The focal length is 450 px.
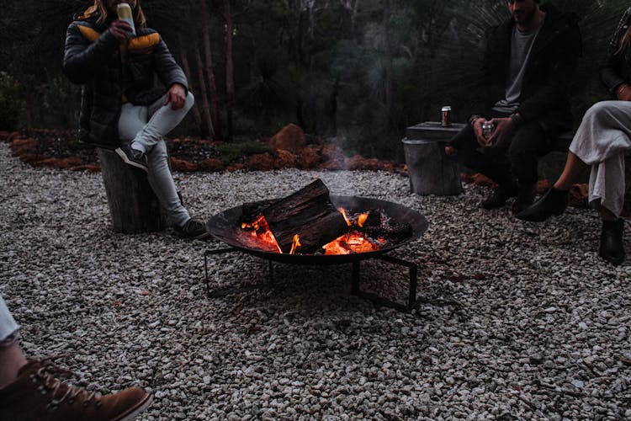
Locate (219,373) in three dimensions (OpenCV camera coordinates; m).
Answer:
(-0.41, 0.70, 1.93)

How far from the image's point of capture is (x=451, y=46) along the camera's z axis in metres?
5.67

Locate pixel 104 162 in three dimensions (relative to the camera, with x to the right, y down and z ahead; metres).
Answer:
(-1.65, -0.38, 3.51)

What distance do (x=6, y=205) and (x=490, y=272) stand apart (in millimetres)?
4447

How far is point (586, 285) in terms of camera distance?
2.63m

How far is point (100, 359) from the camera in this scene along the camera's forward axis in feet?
6.69

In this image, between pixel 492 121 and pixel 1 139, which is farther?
pixel 1 139

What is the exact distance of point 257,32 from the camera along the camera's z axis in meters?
10.4

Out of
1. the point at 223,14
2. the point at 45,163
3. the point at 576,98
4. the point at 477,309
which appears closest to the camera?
the point at 477,309

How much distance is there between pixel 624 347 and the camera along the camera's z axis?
2.06m

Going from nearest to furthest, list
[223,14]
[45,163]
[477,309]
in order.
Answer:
[477,309] < [45,163] < [223,14]

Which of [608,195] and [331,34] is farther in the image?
[331,34]

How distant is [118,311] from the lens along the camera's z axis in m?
2.46

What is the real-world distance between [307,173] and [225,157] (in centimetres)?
126

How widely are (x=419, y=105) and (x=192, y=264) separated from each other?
519 cm

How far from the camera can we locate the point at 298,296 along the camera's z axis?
2523 millimetres

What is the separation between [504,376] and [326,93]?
7769mm

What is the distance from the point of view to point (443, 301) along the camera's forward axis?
8.17 ft

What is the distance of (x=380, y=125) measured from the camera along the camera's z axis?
304 inches

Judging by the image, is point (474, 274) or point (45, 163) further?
point (45, 163)

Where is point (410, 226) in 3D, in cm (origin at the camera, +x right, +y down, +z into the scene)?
(57, 9, 267)

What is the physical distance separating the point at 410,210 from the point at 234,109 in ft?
23.5

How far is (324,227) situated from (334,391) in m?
0.89
